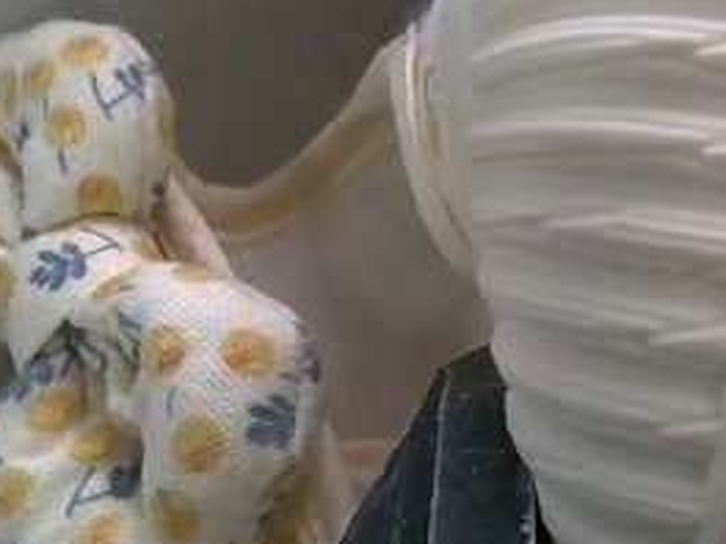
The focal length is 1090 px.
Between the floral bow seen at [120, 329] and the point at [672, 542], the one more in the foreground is the point at [672, 542].
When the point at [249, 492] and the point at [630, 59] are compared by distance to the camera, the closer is the point at [630, 59].
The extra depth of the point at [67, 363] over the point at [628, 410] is 57 millimetres.
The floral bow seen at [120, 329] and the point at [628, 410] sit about 64 millimetres from each other.
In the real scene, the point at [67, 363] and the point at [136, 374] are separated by 11 millimetres, point to point.
